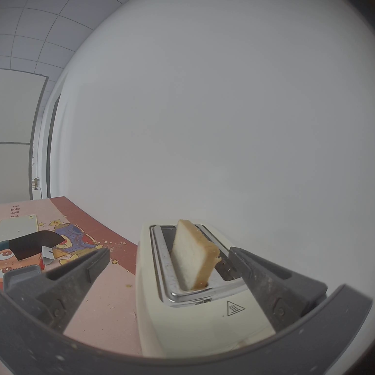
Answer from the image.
Figure out whether the surface at column 83, row 148 or the surface at column 268, row 237 is nearer the camera. Answer: The surface at column 268, row 237
Depth of the surface at column 238, row 197 from the viewer? Report lengths in millimeters. Answer: 240 millimeters
Depth reading at the surface at column 162, row 294? Report lengths in millimeters. Answer: 84 millimeters
How far is the surface at column 238, row 197 located from the surface at column 240, row 260? Report lengths in millimeters. Answer: 171 millimeters
What is the distance between the camera and the surface at column 236, row 106? Report lengths in millimeters. Answer: 217 millimeters
